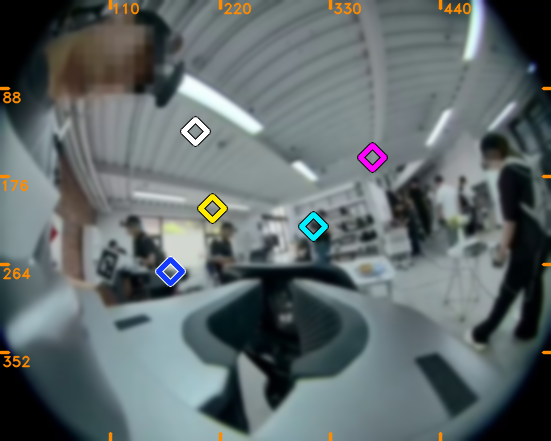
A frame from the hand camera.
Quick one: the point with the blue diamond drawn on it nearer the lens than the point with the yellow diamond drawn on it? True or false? True.
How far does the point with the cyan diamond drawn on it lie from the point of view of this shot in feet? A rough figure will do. 10ft.
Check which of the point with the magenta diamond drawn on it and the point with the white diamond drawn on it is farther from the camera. The point with the magenta diamond drawn on it.
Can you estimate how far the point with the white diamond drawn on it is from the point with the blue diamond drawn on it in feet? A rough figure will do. 7ft.
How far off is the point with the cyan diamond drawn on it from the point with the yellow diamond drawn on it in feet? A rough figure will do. 13ft.
